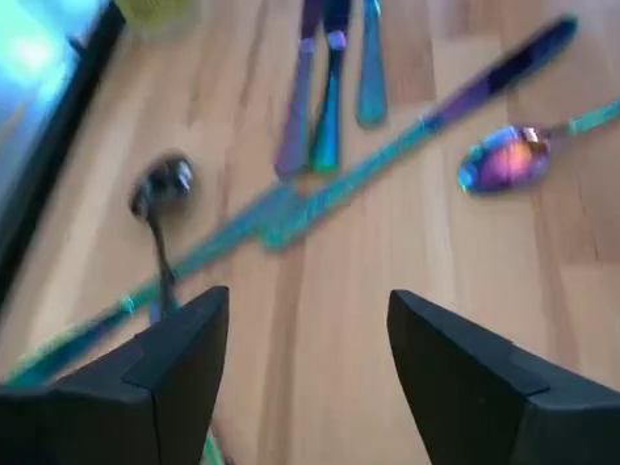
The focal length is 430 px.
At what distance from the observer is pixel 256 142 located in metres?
0.282

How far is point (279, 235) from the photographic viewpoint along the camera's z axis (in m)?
0.240

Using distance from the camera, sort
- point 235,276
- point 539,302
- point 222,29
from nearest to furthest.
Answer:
1. point 539,302
2. point 235,276
3. point 222,29

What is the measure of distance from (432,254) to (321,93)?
0.136m

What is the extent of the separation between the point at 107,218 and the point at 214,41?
0.177m

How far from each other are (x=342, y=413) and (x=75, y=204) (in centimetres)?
23.8

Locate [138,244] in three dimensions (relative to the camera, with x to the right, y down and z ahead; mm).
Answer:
(-110, 8, 264)

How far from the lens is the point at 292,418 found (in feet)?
0.636

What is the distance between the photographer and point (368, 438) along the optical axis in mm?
184

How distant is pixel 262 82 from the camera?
311mm

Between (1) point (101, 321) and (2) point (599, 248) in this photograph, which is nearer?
(2) point (599, 248)

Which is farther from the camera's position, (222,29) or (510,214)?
(222,29)

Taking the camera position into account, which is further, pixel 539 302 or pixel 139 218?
pixel 139 218

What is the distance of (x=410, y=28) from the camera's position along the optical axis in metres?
0.301

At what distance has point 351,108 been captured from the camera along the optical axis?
27.7 centimetres

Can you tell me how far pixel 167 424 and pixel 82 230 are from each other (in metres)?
0.262

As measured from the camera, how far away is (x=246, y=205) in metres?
0.259

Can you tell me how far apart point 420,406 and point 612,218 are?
171mm

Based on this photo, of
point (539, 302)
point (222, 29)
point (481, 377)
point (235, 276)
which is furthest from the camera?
point (222, 29)

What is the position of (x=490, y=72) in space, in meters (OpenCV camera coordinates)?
(0.106, -0.095, 0.263)

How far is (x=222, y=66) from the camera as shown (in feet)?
1.090

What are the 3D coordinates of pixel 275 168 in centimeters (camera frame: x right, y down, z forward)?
(-2.3, -4.0, 26.6)

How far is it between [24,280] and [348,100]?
25.1 centimetres
